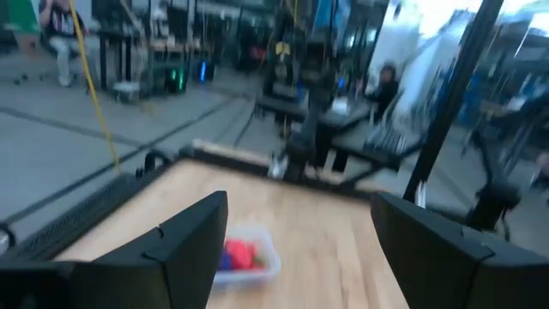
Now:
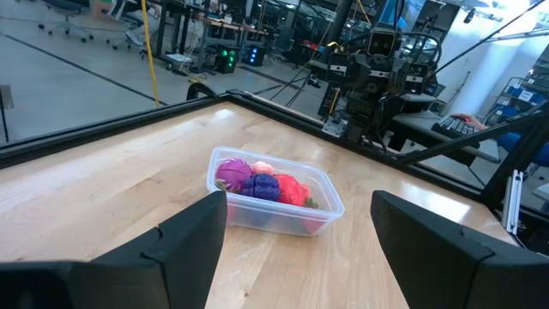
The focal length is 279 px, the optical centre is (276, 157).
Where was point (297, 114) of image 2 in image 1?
[246, 159]
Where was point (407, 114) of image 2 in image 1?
[344, 133]
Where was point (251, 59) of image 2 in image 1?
[201, 77]
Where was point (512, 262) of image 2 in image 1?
on the gripper
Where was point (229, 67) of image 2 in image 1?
[180, 89]
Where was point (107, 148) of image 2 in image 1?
[87, 246]
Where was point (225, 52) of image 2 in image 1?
[173, 75]
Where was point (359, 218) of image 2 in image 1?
[301, 259]
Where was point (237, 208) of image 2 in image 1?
hidden
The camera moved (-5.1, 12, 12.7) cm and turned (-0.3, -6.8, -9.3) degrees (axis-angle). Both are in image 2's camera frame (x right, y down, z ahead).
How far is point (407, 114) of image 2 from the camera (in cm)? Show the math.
In image 1: (344, 133)
Lens distortion: small
Corrected for the turn = (344, 133) rotated by (0.3, 6.8, 9.3) degrees = (383, 145)
Parallax in y = 145 - 114 = 31 px
Pixels from centre = 145 - 157 = -12 px
Depth = (focal length * move down - pixels from centre * move ahead) / parallax = (279 * 12 - (-12) * 12.7) / 31 = (3348 - (-152.4)) / 31 = 3500.4 / 31 = 112.9 cm
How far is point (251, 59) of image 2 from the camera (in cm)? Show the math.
In image 1: (201, 77)
Lens distortion: small
Corrected for the turn = (201, 77) rotated by (0.3, 6.8, 9.3) degrees = (249, 69)
Parallax in y = 69 - 59 = 10 px
Pixels from centre = 69 - 157 = -88 px
Depth = (focal length * move down - pixels from centre * move ahead) / parallax = (279 * 12 - (-88) * 12.7) / 10 = (3348 - (-1117.6)) / 10 = 4465.6 / 10 = 446.6 cm
